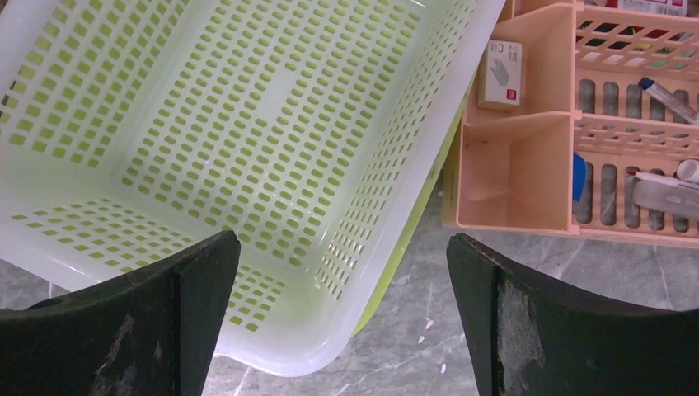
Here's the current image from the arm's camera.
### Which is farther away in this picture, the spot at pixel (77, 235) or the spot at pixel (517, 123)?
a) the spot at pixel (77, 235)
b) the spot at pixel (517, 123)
b) the spot at pixel (517, 123)

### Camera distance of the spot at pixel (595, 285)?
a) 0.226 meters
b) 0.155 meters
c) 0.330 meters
c) 0.330 meters

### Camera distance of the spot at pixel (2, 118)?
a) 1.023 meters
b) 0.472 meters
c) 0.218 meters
c) 0.218 meters

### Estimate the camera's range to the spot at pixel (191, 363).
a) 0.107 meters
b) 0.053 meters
a) 0.107 meters

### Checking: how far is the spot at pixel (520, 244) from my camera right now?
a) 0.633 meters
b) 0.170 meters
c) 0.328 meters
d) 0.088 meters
c) 0.328 meters

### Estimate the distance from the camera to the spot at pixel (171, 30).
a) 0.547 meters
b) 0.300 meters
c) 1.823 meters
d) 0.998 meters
b) 0.300 meters

